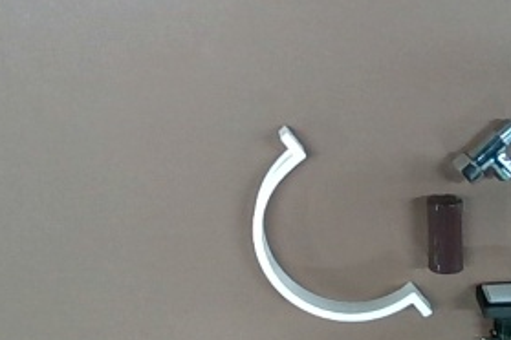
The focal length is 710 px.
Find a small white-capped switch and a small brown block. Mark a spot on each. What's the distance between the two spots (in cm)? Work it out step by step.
Small white-capped switch: pixel (506, 304), depth ≈ 58.7 cm
Small brown block: pixel (442, 234), depth ≈ 58.2 cm
Gap across the image ≈ 8.0 cm
Depth gap = 58.7 − 58.2 = 0.5 cm
Total distance = √(gap across the image² + depth gap²) = √(8.0² + 0.5²) = 8.0 cm
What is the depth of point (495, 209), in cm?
60.2
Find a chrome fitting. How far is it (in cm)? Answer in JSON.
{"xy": [491, 154], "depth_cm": 57.6}
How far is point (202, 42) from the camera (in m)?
0.577
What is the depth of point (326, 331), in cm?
62.9
